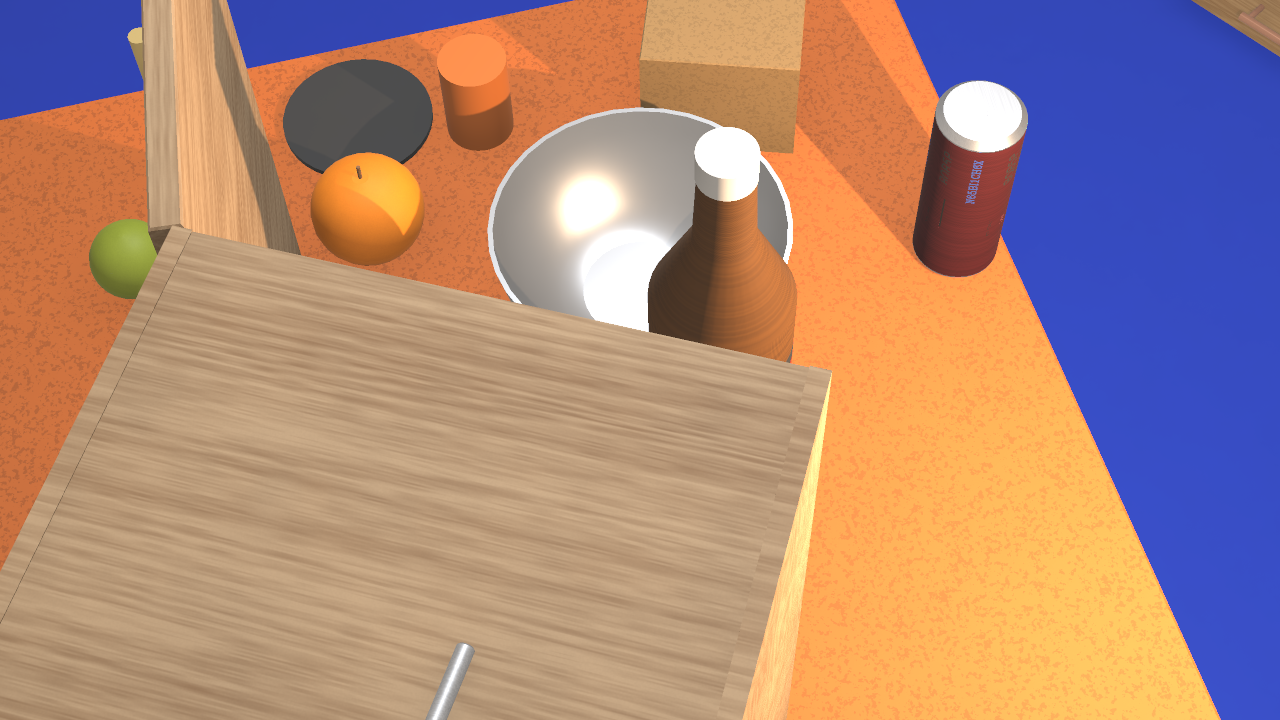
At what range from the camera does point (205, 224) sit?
806mm

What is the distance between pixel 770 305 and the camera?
932mm

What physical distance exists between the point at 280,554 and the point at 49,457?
1.683 feet

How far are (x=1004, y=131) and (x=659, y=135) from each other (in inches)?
8.76

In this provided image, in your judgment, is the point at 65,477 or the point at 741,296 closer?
the point at 65,477

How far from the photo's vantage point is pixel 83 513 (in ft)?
2.225

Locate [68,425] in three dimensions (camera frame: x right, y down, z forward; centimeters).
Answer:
(-34.5, 4.0, 114.0)

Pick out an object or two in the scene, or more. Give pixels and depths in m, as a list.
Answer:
- cylinder [475, 91]: 1.196 m
- ball [122, 257]: 1.149 m

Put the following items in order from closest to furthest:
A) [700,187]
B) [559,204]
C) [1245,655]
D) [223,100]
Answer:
1. [700,187]
2. [223,100]
3. [559,204]
4. [1245,655]

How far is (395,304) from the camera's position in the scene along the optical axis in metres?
0.724

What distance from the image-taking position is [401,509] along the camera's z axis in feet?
2.220

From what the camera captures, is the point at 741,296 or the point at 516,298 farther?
the point at 516,298

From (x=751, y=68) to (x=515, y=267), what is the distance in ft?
0.631

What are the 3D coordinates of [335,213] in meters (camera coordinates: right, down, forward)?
(-0.185, -0.089, 1.151)

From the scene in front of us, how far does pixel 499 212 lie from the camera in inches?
44.86

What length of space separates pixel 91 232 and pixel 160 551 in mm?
596

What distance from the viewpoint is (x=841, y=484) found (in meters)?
1.110

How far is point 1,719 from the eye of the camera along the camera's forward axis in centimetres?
63.7
